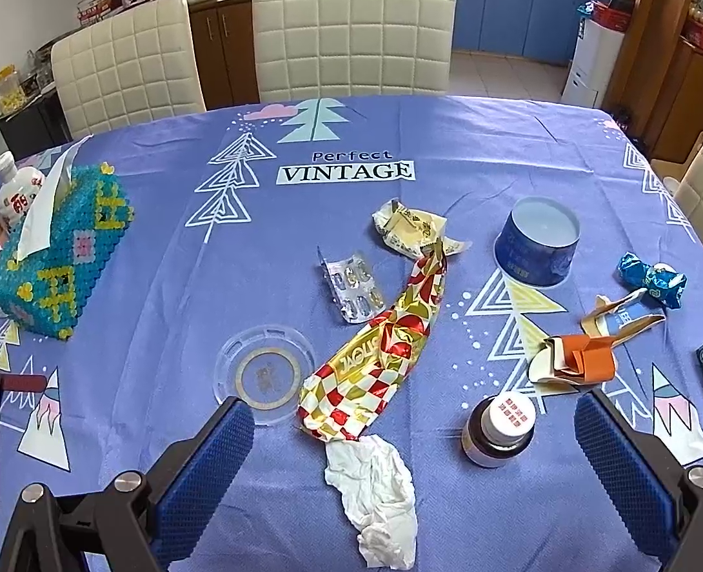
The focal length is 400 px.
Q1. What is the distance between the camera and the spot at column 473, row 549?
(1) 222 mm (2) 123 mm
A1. (1) 222 mm

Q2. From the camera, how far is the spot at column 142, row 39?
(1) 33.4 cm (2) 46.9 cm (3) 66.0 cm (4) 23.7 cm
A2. (3) 66.0 cm

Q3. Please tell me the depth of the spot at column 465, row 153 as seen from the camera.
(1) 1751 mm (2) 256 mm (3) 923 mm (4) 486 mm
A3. (4) 486 mm

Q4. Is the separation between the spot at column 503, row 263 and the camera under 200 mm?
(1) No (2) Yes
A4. (1) No

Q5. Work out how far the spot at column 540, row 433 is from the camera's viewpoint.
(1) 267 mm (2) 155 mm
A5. (1) 267 mm

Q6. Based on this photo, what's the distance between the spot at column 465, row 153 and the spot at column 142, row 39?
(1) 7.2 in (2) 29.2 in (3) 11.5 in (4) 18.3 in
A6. (2) 29.2 in

